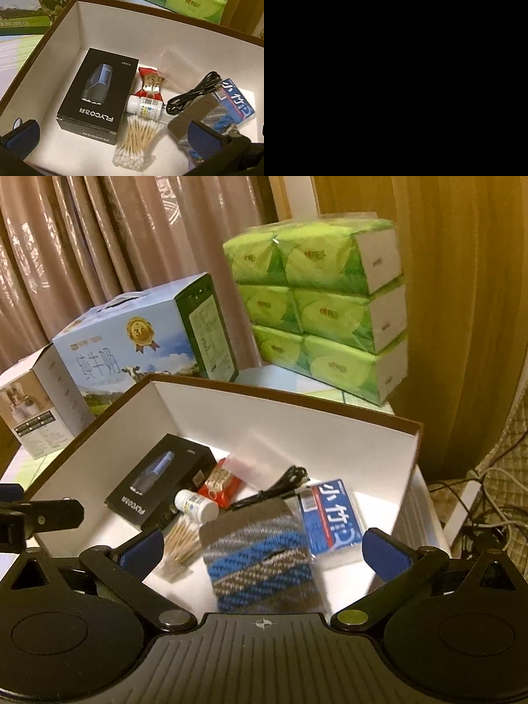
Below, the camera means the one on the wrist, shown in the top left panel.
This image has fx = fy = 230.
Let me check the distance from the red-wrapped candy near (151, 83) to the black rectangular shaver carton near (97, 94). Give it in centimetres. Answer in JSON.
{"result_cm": 8.7}
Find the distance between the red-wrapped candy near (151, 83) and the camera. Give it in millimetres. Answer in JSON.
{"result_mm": 335}
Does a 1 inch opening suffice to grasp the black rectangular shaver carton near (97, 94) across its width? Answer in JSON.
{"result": false}
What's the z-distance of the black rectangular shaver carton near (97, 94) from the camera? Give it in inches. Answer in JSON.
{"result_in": 11.7}
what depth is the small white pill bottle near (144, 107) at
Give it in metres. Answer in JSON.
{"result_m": 0.299}
